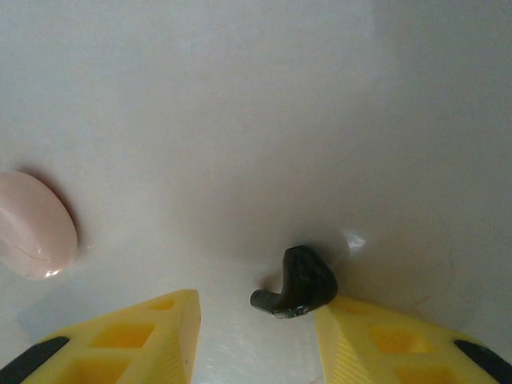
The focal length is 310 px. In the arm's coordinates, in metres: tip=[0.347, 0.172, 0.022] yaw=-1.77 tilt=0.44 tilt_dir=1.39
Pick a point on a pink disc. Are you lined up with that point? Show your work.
Pink disc: pixel (32, 223)
Where the gripper would land: (260, 302)
Error right in the picture ≈ -0.090 m
Error up in the picture ≈ 0.009 m
Picture right, in the arm's axes = (cos(yaw), sin(yaw)) = (cos(-1.77), sin(-1.77)) = (-0.198, -0.980)
Picture up, in the arm's axes = (-sin(yaw), cos(yaw)) = (0.980, -0.198)
Move = error right · picture right + error up · picture up = -0.090 · (-0.198, -0.980) + 0.009 · (0.980, -0.198) = (0.027, 0.086) m
Goal = tip + move = (0.347, 0.172) + (0.027, 0.086) = (0.374, 0.258) m
Length of the move = √(0.027² + 0.086²) = 0.090 m
Lined up (within 0.02 m)? 0.090 ≥ 0.02, so no
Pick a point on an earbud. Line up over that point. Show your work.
Earbud: pixel (300, 286)
Where the gripper would land: (260, 302)
Error right in the picture ≈ 0.014 m
Error up in the picture ≈ 0.017 m
Picture right, in the arm's axes = (cos(yaw), sin(yaw)) = (cos(-1.77), sin(-1.77)) = (-0.198, -0.980)
Picture up, in the arm's axes = (-sin(yaw), cos(yaw)) = (0.980, -0.198)
Move = error right · picture right + error up · picture up = 0.014 · (-0.198, -0.980) + 0.017 · (0.980, -0.198) = (0.014, -0.017) m
Goal = tip + move = (0.347, 0.172) + (0.014, -0.017) = (0.361, 0.155) m
Length of the move = √(0.014² + (-0.017)²) = 0.022 m
Lined up already (within 0.02 m)? 0.022 ≥ 0.02, so no
